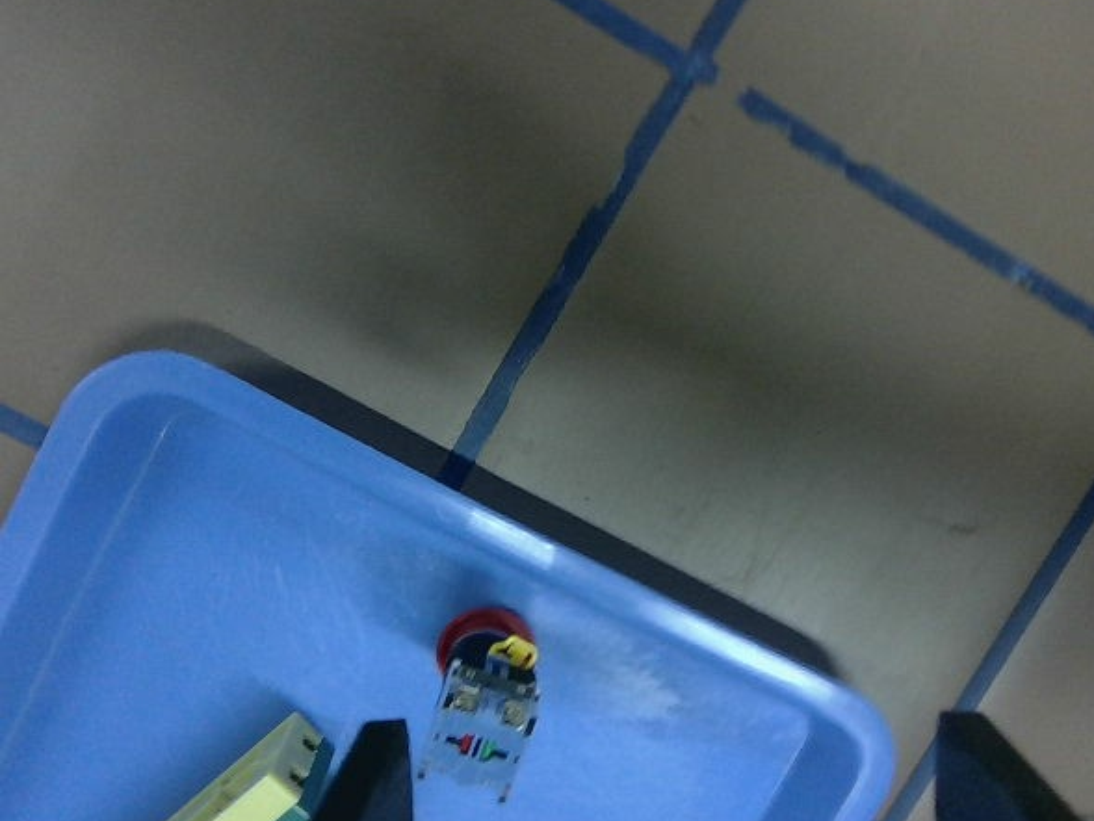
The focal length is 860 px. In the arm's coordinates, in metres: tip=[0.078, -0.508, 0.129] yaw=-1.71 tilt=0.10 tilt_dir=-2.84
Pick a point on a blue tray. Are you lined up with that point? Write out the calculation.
Blue tray: pixel (220, 569)
Where the gripper would land: (618, 514)
Error right in the picture ≈ -0.133 m
Error up in the picture ≈ -0.014 m
Picture right, in the arm's axes = (cos(yaw), sin(yaw)) = (cos(-1.71), sin(-1.71)) = (-0.139, -0.990)
Picture up, in the arm's axes = (-sin(yaw), cos(yaw)) = (0.990, -0.139)
Move = error right × picture right + error up × picture up = -0.133 × (-0.139, -0.990) + (-0.014) × (0.990, -0.139) = (0.005, 0.134) m
New position = tip + move = (0.078, -0.508) + (0.005, 0.134) = (0.083, -0.374) m
Distance to move = √(0.005² + 0.134²) = 0.134 m
Lined up (within 0.02 m)? 0.134 ≥ 0.02, so no
